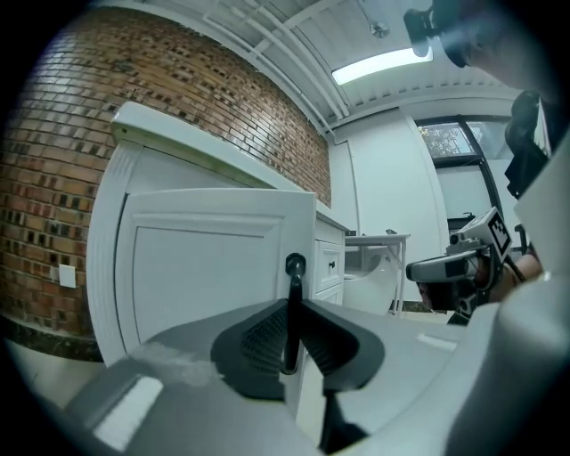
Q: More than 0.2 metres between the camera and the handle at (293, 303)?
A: No
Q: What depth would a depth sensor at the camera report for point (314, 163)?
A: 1.57 metres, roughly.
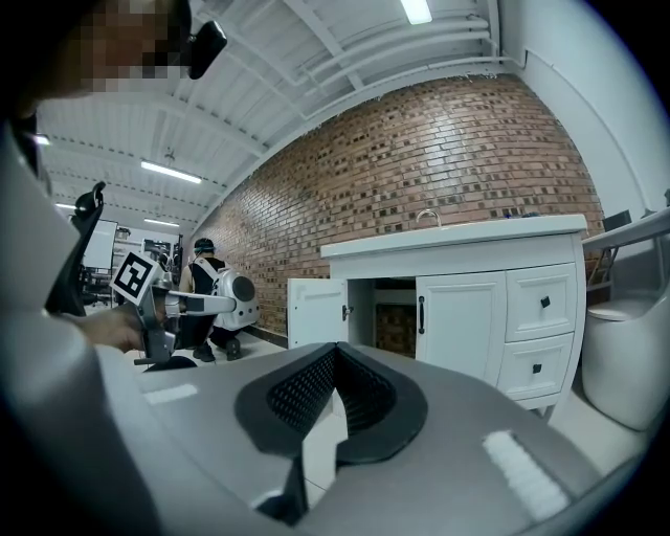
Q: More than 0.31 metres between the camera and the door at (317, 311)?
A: Yes
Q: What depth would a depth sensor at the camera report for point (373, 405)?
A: 0.07 metres, roughly.
